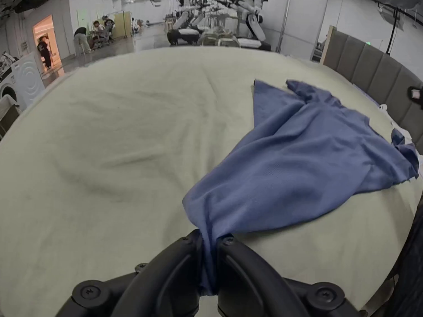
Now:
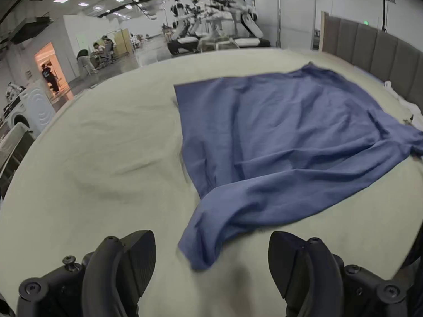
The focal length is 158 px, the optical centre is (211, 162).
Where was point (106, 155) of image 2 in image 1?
[96, 142]
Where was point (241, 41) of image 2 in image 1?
[243, 41]
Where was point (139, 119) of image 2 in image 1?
[136, 106]
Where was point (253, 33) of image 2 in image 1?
[255, 34]
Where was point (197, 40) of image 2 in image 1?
[198, 33]
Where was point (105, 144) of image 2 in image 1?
[95, 129]
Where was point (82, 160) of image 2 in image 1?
[69, 144]
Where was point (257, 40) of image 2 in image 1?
[259, 42]
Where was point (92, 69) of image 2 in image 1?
[87, 49]
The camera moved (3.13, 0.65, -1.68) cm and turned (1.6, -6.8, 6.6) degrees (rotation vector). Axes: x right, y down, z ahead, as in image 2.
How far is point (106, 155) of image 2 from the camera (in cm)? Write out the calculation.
In image 1: (96, 142)
Lens distortion: too large to triangulate
Depth: about 25.4 cm
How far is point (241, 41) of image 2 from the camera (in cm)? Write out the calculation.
In image 1: (243, 41)
Lens distortion: too large to triangulate
Depth: about 195.3 cm
